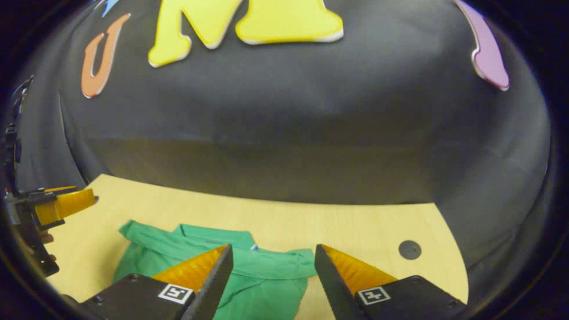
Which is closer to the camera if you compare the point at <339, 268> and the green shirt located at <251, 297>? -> The nearer one is the point at <339, 268>.
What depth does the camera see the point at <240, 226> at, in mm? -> Its depth is about 321 mm.
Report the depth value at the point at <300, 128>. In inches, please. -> Looks like 10.6 in.
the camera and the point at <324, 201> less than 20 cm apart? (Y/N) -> N
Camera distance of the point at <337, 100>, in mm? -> Looks like 238 mm.
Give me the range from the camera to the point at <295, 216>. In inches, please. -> About 13.7 in.
